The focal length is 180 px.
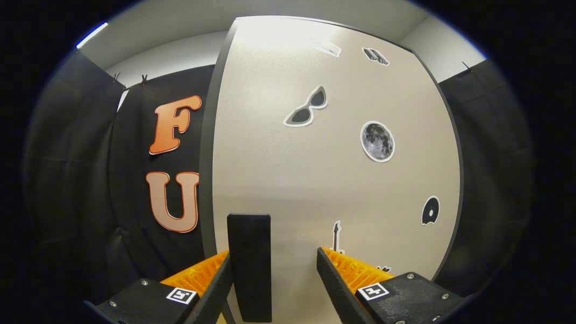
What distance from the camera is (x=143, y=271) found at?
514mm

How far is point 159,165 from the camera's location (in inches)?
26.93

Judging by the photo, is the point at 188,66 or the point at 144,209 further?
the point at 188,66

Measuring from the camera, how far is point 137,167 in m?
0.667

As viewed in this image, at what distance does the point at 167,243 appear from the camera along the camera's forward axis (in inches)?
24.42

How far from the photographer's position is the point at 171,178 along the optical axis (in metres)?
0.676

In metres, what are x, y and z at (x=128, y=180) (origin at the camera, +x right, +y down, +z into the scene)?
(-0.838, 0.083, 0.640)

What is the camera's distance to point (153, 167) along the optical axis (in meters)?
0.680

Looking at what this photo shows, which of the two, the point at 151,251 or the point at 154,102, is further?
the point at 154,102

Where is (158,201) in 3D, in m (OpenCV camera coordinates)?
(-0.611, 0.199, 0.652)

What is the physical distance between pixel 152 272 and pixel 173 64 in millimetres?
1527

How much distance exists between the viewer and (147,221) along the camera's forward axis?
62.6 centimetres

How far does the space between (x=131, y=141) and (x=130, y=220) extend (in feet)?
1.621

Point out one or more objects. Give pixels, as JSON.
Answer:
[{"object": "white ceiling", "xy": [229, 4]}, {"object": "black upright handle", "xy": [250, 268]}, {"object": "shoe cabinet door", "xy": [336, 182]}]

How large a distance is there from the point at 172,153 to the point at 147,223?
1.440 feet

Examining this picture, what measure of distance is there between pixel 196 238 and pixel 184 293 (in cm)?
74.6

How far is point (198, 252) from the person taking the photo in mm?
626

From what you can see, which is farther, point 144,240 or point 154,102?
point 154,102
